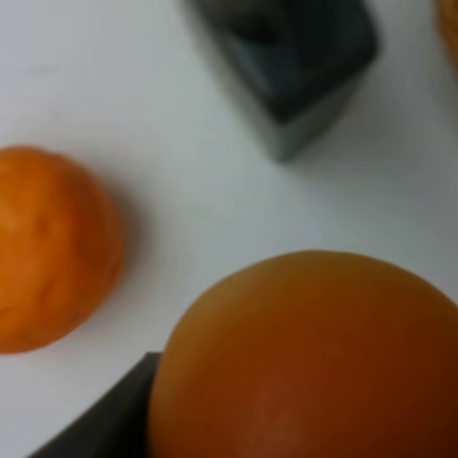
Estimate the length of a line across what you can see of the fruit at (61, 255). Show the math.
Actual size ~ 6.2 cm
Edges: (61, 156), (61, 337)
Apparent size = 337 - 156 = 181 px
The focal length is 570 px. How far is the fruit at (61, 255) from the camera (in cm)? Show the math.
Distance = focal length * actual size / apparent size = 570 * 6.2 / 181 = 19.5 cm
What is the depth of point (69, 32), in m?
0.240
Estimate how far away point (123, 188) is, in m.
0.241
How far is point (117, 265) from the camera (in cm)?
21.0
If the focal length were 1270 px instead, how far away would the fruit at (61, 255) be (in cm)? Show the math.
Distance = focal length * actual size / apparent size = 1270 * 6.2 / 181 = 43.5 cm
